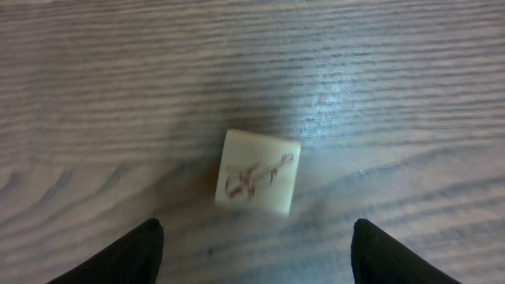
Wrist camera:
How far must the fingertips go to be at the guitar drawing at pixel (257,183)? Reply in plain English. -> The Euclidean distance from the gripper fingertips to the guitar drawing at pixel (257,183) is 19 millimeters.
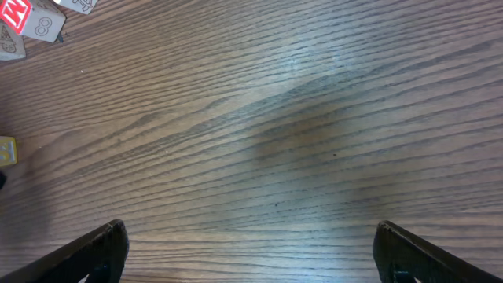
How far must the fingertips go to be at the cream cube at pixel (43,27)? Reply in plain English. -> The Euclidean distance from the gripper fingertips to the cream cube at pixel (43,27) is 286 millimeters.
